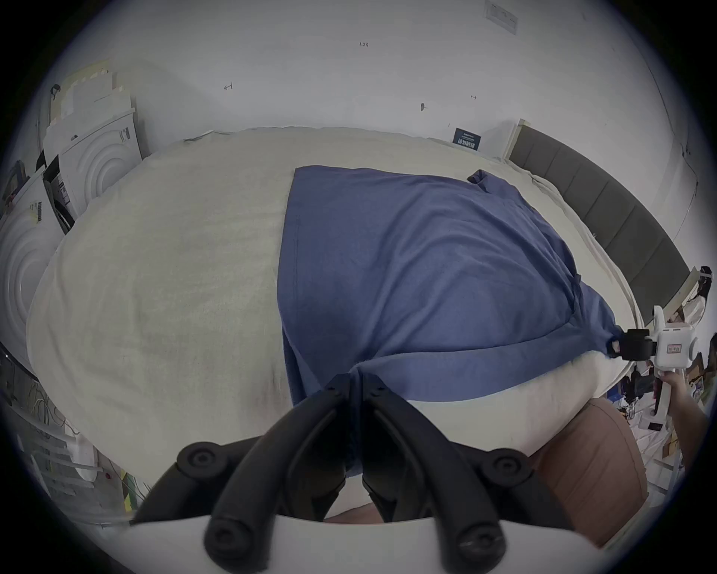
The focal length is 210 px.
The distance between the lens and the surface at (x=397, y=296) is 20.1 centimetres.
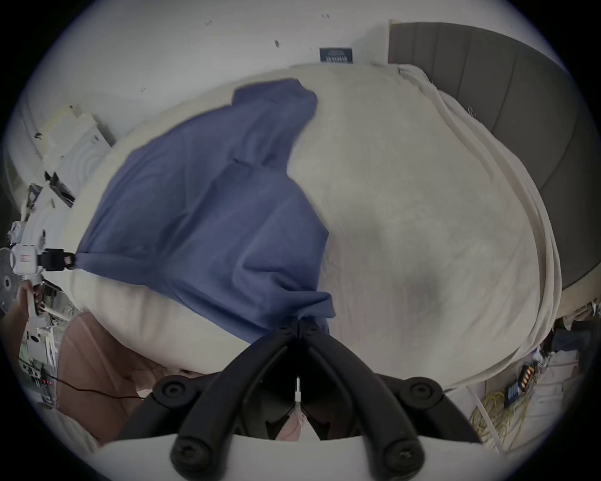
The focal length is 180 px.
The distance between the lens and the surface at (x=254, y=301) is 13.7 centimetres.
